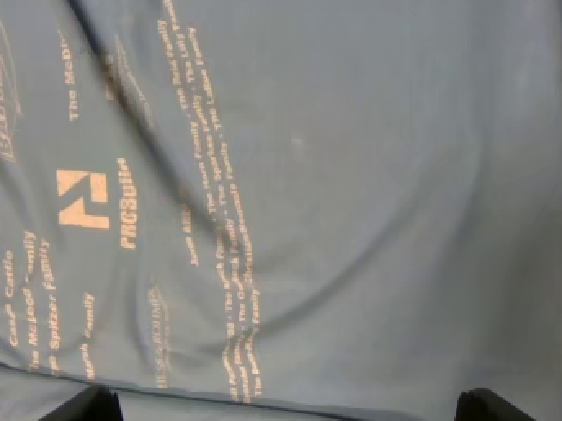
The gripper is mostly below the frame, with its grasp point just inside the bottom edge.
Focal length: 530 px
hand lateral shift for the fabric located at (201, 165): left: 2.0 inches
